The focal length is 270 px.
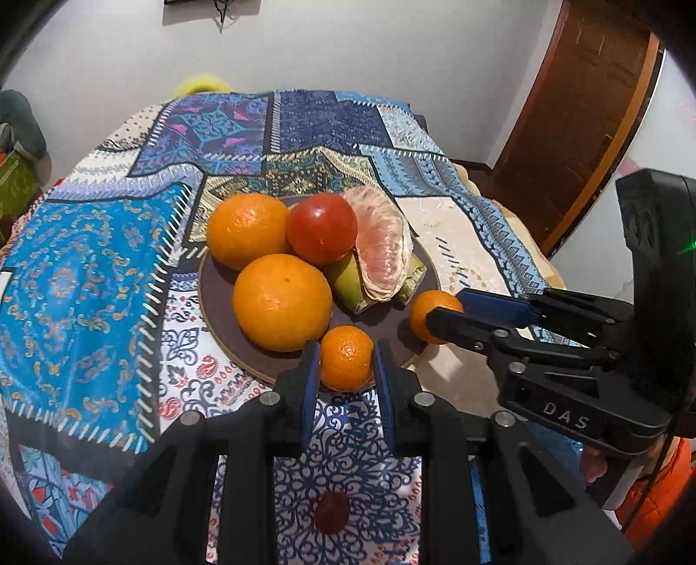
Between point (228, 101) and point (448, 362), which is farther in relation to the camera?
point (228, 101)

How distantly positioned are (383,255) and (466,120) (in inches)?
74.68

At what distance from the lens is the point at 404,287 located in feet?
0.644

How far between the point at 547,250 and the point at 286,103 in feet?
4.280

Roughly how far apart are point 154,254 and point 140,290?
36 millimetres

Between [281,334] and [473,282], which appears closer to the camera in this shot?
[281,334]

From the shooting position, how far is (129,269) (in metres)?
0.183

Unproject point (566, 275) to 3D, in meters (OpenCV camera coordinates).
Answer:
(1.085, -0.024, 1.008)

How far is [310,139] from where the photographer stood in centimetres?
36.8

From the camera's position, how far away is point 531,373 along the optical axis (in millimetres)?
81

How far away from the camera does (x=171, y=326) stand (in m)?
0.160

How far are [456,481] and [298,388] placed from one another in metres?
0.060

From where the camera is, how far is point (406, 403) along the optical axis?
0.078 meters

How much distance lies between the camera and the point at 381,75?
1.083 m

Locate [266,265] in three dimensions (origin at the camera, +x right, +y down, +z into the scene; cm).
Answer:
(-4.9, -0.9, 15.5)

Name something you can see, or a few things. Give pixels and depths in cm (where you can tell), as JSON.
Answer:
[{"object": "small dark red fruit", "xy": [332, 511]}, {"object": "peeled pomelo wedge", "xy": [385, 247], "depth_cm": 18.2}, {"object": "green-yellow fruit", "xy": [346, 280], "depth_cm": 18.9}, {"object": "patchwork cloth", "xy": [87, 282]}, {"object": "small mandarin", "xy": [347, 357], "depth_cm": 12.3}, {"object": "red tomato", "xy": [321, 228], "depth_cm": 15.9}]

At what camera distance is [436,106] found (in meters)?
1.343

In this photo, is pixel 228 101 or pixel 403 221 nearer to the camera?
pixel 403 221
